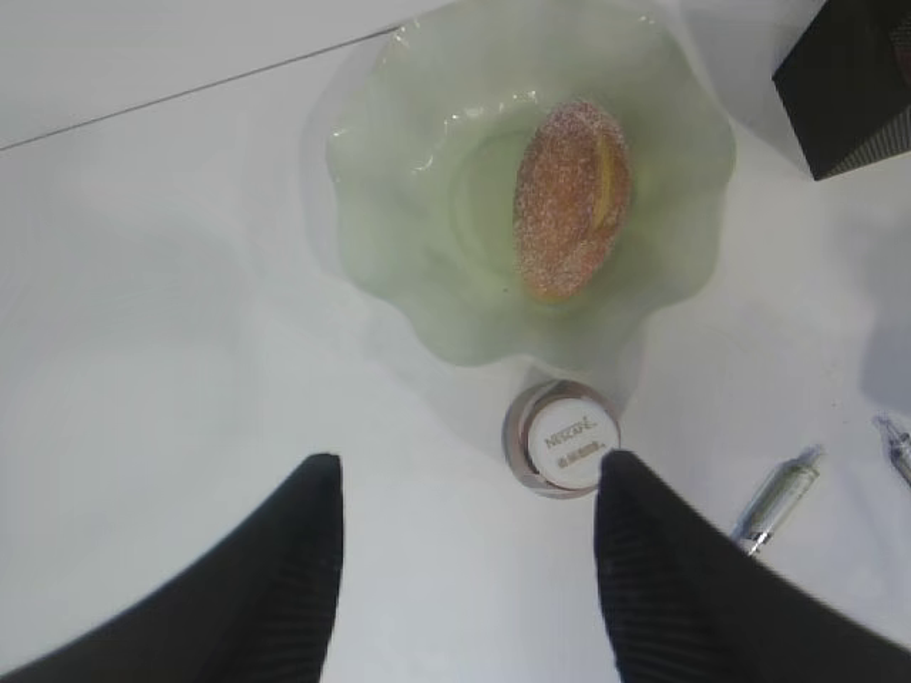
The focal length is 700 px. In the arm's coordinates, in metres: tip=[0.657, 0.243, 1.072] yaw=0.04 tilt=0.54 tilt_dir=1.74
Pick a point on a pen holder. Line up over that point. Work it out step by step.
Pen holder: at (843, 81)
Spot straight below the gripper: (501, 453)
Gap right in the image: about 0.176 m
Gap up in the image: about 0.190 m
Image right, in the arm's axes = (cos(yaw), sin(yaw)) = (cos(0.04), sin(0.04)) = (0.999, 0.040)
Image up, in the arm's axes = (-sin(yaw), cos(yaw)) = (-0.040, 0.999)
Move = gap right * image right + gap up * image up = 0.176 * (0.999, 0.040) + 0.190 * (-0.040, 0.999) = (0.168, 0.197) m
Target = tip + move = (0.657, 0.243) + (0.168, 0.197) = (0.825, 0.440) m
Length of the move = sqrt(0.168^2 + 0.197^2) = 0.259 m
Lined up already (within 0.02 m)? 0.259 >= 0.02, so no
